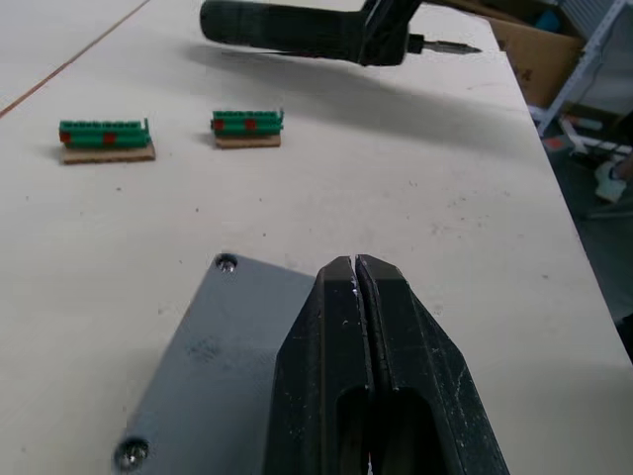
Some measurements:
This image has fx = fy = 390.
Q1. Identify the one closer to the camera: the lid near [214, 345] or the spot at pixel [131, 452]. Answer in a sentence.
A1. Of the spot at pixel [131, 452] and the lid near [214, 345], the one nearer the lens is the spot at pixel [131, 452].

Q2. How far away from the viewer does the spot at pixel [325, 118] sit? Answer in a sentence.
A2. Relative to the camera, the spot at pixel [325, 118] sits at a depth of 307 mm.

Q3. Checking: how far is the spot at pixel [350, 355] from my camera right now? Answer in a sentence.
A3. Judging by eye, the spot at pixel [350, 355] is 61 mm from the camera.

Q4. I'm trying to figure out if the spot at pixel [276, 130] or the spot at pixel [443, 279] is closer to the camera. Which? Answer in a sentence.
A4. Comparing the spot at pixel [276, 130] with the spot at pixel [443, 279], the nearer to the camera is the spot at pixel [443, 279].

Q5. Check if the spot at pixel [132, 339] is closer to camera than the spot at pixel [175, 392]. (Y/N)
A5. N

Q6. Now find how far the spot at pixel [350, 355] is from the lid near [214, 345]. Answer in a sentence.
A6. The actual distance between the lid near [214, 345] and the spot at pixel [350, 355] is close to 64 mm.

